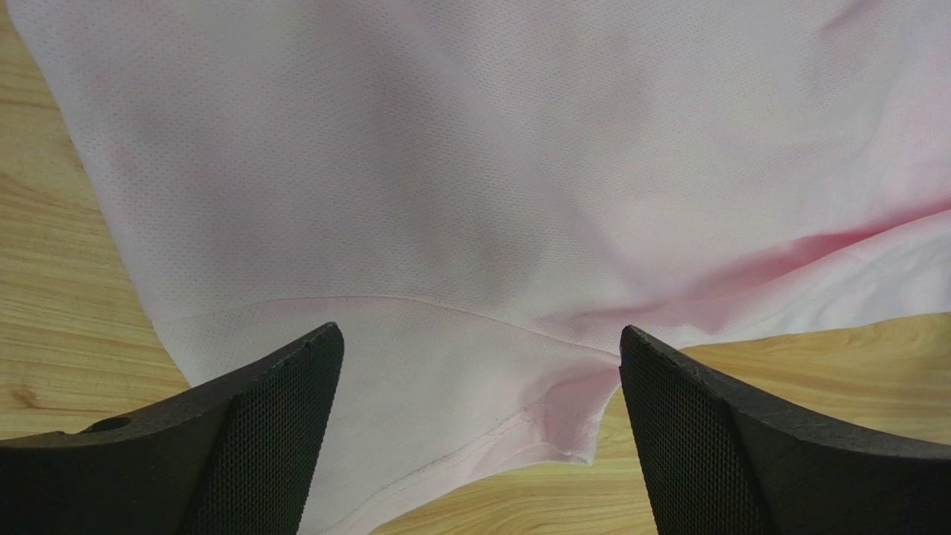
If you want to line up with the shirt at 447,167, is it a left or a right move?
Left.

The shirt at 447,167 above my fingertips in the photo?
Yes.

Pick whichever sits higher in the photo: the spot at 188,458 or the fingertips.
The fingertips.

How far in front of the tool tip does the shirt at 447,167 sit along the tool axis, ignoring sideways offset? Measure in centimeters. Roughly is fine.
Around 5 centimetres.

